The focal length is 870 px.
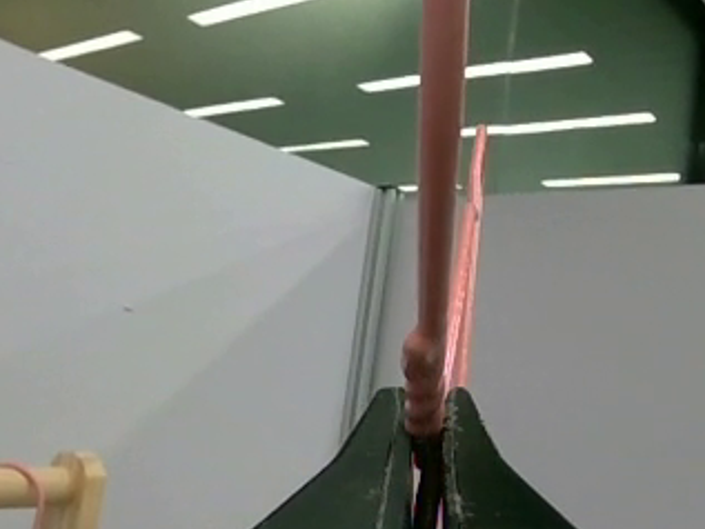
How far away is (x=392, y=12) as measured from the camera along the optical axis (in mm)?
1711

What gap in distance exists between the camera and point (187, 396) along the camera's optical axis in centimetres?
100.8

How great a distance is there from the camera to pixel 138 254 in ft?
3.133

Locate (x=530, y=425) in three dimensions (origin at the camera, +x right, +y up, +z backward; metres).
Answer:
(0.219, -0.198, -1.049)

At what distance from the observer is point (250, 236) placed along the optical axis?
107.1 centimetres

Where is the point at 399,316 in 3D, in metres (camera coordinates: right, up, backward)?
(0.066, -0.073, -1.208)

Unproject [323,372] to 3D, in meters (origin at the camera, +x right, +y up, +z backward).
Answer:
(-0.038, -0.146, -1.173)

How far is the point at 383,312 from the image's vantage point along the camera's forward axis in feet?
4.023

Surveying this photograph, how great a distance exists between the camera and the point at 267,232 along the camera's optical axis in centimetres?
109.3

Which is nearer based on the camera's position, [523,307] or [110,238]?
[110,238]

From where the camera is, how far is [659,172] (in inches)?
102.16

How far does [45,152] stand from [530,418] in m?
0.623

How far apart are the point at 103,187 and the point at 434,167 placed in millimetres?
856

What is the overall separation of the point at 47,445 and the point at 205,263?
0.875 feet

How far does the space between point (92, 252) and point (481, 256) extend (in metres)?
0.493

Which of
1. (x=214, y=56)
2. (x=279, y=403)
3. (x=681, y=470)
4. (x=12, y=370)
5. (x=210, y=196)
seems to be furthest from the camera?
(x=214, y=56)

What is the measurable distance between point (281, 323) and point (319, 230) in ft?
0.448

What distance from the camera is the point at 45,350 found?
87.8 cm

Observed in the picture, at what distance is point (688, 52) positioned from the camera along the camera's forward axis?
106.04 inches

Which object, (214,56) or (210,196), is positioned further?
(214,56)

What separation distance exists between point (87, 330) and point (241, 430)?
24.7 centimetres

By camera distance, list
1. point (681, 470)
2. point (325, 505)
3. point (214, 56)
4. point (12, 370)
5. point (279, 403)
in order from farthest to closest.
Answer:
point (214, 56), point (279, 403), point (681, 470), point (12, 370), point (325, 505)
